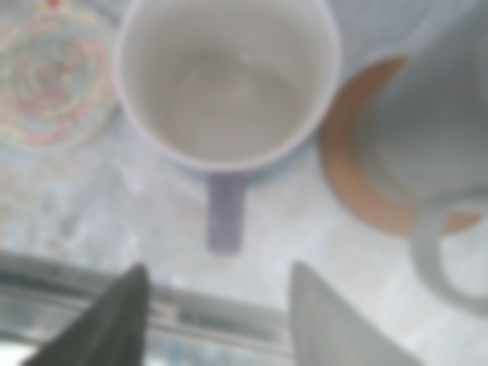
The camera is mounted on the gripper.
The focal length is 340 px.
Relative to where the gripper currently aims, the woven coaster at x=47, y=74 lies 114 millimeters to the left and 23 millimeters up.
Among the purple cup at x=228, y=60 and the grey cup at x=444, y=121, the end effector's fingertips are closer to the grey cup.
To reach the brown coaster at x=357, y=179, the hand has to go right.
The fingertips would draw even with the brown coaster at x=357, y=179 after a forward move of 103 millimeters.
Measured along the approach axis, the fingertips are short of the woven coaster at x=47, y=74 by 156 millimeters.
